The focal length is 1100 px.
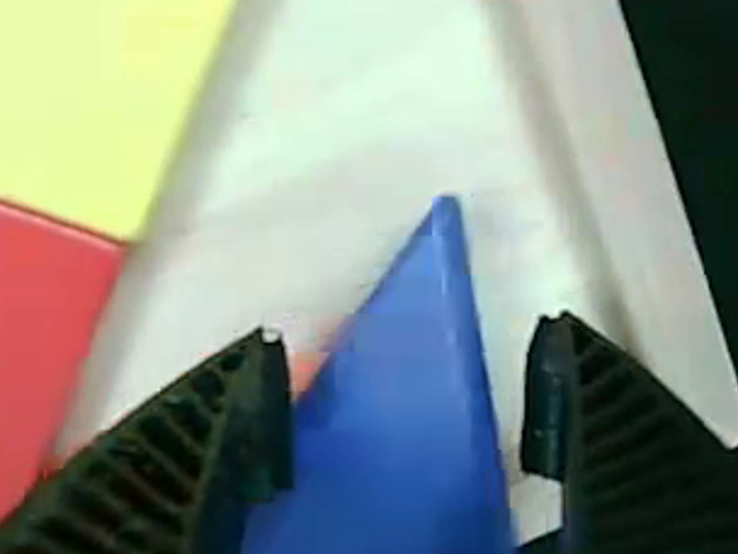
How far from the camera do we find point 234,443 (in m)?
0.116

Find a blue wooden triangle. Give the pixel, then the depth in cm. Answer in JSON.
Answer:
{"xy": [394, 492], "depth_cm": 14.2}

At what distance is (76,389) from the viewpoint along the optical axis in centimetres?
13.9

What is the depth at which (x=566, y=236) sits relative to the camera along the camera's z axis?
0.142 metres

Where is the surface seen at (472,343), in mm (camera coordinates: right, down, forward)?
(13, 8, 138)

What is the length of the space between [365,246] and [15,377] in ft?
0.148

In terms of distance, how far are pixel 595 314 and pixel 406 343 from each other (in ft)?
0.089

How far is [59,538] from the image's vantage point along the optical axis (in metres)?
0.099

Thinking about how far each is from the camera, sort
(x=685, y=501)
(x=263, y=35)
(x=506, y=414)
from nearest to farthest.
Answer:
(x=685, y=501)
(x=263, y=35)
(x=506, y=414)

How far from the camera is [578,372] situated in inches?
4.67

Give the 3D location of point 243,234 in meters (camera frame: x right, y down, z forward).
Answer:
(-0.015, -0.005, 0.135)

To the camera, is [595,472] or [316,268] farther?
[316,268]

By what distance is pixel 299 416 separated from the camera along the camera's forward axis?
13.9 cm

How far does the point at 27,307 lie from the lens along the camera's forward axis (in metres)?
0.132

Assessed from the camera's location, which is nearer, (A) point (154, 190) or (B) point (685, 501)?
(B) point (685, 501)

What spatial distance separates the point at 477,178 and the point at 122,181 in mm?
43

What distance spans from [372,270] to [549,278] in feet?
0.076

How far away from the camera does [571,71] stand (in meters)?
0.134
